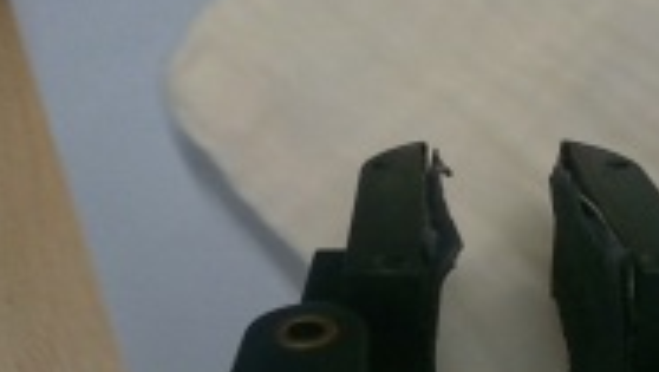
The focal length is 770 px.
### depth check: pixel (40,366) vs pixel (125,12), which is farther
pixel (125,12)

### Depth estimate for pixel (65,86), please. Give it in inches.
around 7 inches

### What's the depth to pixel (90,317) in inches?
around 6 inches

